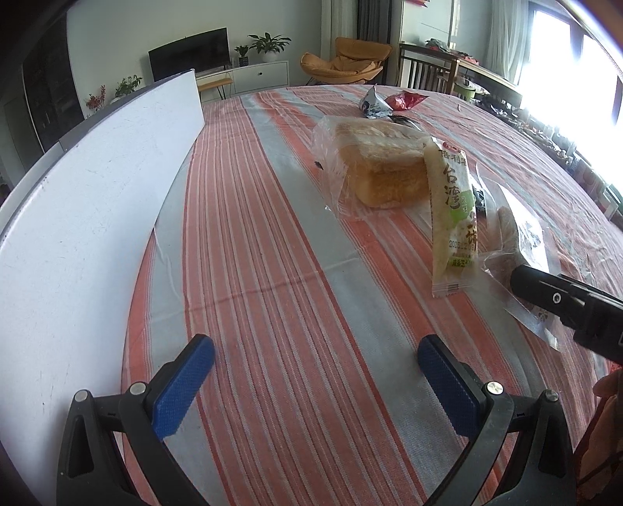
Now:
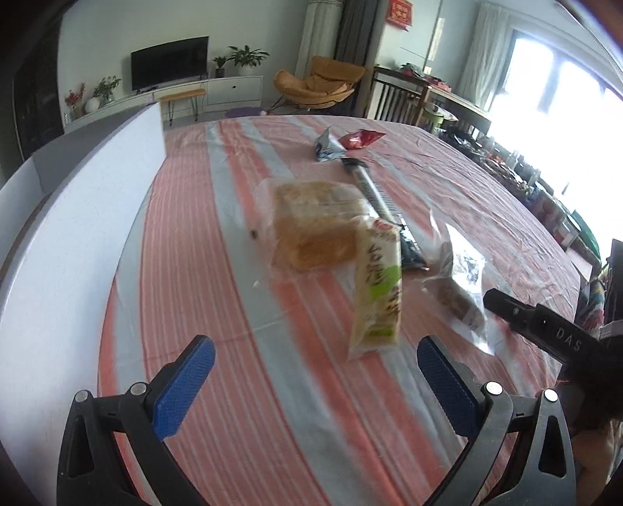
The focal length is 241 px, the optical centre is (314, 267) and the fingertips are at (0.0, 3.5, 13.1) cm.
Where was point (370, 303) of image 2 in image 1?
[451, 229]
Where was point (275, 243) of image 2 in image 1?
[344, 172]
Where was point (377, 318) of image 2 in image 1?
[458, 246]
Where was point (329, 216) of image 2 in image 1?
[399, 146]
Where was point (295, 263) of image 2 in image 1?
[366, 198]
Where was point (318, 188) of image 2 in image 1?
[381, 125]
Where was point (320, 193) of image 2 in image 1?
[384, 129]
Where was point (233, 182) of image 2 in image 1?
[281, 136]
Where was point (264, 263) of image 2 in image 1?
[331, 200]
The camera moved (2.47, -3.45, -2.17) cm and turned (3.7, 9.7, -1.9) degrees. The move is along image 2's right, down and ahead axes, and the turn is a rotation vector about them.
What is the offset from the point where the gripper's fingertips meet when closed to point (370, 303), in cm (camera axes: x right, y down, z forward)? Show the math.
Match in image 1: (451, 229)
Lens distortion: too large to triangulate
Depth by eye ≈ 15.0 cm
Right of the camera = (x - centre x) * depth / focal length = (370 - 314) * 15.0 / 241 = 3.5 cm
Down from the camera = (y - centre y) * depth / focal length = (303 - 267) * 15.0 / 241 = 2.2 cm
From the fingertips = (right, down, depth) - fingertips = (3.5, 2.2, 15.0) - (0.0, 3.5, 13.1) = (3.5, -1.3, 1.9) cm
Between the fingers? no
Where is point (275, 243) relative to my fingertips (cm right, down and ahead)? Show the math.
Match in image 1: (344, 172)
Lens distortion: too large to triangulate
Depth by eye ≈ 17.6 cm
Right of the camera = (x - centre x) * depth / focal length = (275 - 314) * 17.6 / 241 = -2.8 cm
Down from the camera = (y - centre y) * depth / focal length = (243 - 267) * 17.6 / 241 = -1.8 cm
From the fingertips = (right, down, depth) - fingertips = (-2.8, -1.8, 17.6) - (0.0, 3.5, 13.1) = (-2.8, -5.3, 4.5) cm
Between the fingers? no
